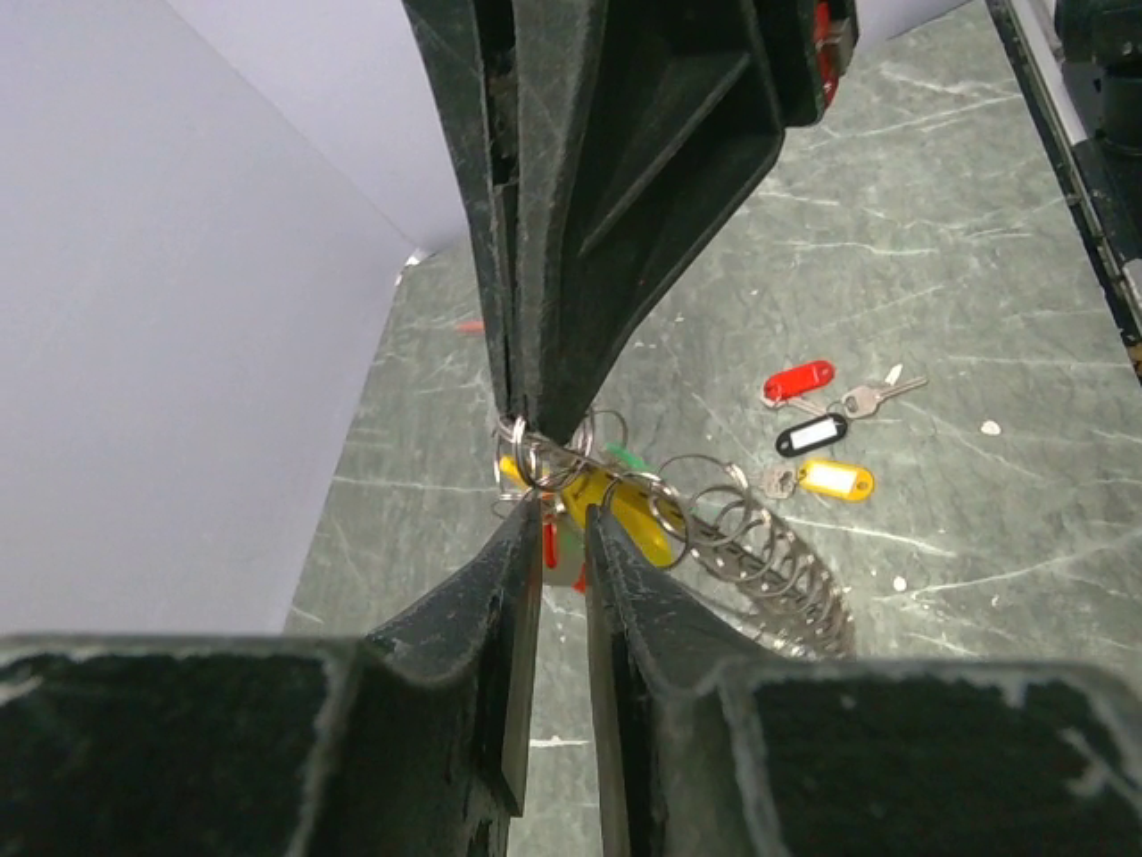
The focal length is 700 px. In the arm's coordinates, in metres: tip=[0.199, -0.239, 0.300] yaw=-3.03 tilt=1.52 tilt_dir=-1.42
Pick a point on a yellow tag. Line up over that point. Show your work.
Yellow tag: pixel (584, 491)
Where the gripper would land: (575, 521)
Gap right in the image ≈ 0.003 m
Gap up in the image ≈ 0.007 m
Image right, in the arm's axes = (cos(yaw), sin(yaw)) = (cos(-3.03), sin(-3.03)) = (-0.994, -0.111)
Image up, in the arm's axes = (-sin(yaw), cos(yaw)) = (0.111, -0.994)
Move = gap right × image right + gap up × image up = 0.003 × (-0.994, -0.111) + 0.007 × (0.111, -0.994) = (-0.002, -0.007) m
Target = tip + move = (0.199, -0.239) + (-0.002, -0.007) = (0.197, -0.246) m
Length of the move = √((-0.002)² + (-0.007)²) = 0.007 m
Lined up already (within 0.02 m)? 0.007 < 0.02, so yes
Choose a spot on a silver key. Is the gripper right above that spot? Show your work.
Silver key: pixel (862, 400)
Where the gripper would land: (575, 521)
Gap right in the image ≈ 0.031 m
Gap up in the image ≈ 0.218 m
Image right, in the arm's axes = (cos(yaw), sin(yaw)) = (cos(-3.03), sin(-3.03)) = (-0.994, -0.111)
Image up, in the arm's axes = (-sin(yaw), cos(yaw)) = (0.111, -0.994)
Move = gap right × image right + gap up × image up = 0.031 × (-0.994, -0.111) + 0.218 × (0.111, -0.994) = (-0.007, -0.220) m
Target = tip + move = (0.199, -0.239) + (-0.007, -0.220) = (0.192, -0.459) m
Length of the move = √((-0.007)² + (-0.220)²) = 0.220 m
Lined up (within 0.02 m)? 0.220 ≥ 0.02, so no
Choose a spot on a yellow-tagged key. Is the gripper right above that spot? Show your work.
Yellow-tagged key: pixel (850, 482)
Where the gripper would land: (575, 521)
Gap right in the image ≈ 0.010 m
Gap up in the image ≈ 0.161 m
Image right, in the arm's axes = (cos(yaw), sin(yaw)) = (cos(-3.03), sin(-3.03)) = (-0.994, -0.111)
Image up, in the arm's axes = (-sin(yaw), cos(yaw)) = (0.111, -0.994)
Move = gap right × image right + gap up × image up = 0.010 × (-0.994, -0.111) + 0.161 × (0.111, -0.994) = (0.008, -0.161) m
Target = tip + move = (0.199, -0.239) + (0.008, -0.161) = (0.207, -0.400) m
Length of the move = √(0.008² + (-0.161)²) = 0.161 m
Lined up (within 0.02 m)? 0.161 ≥ 0.02, so no
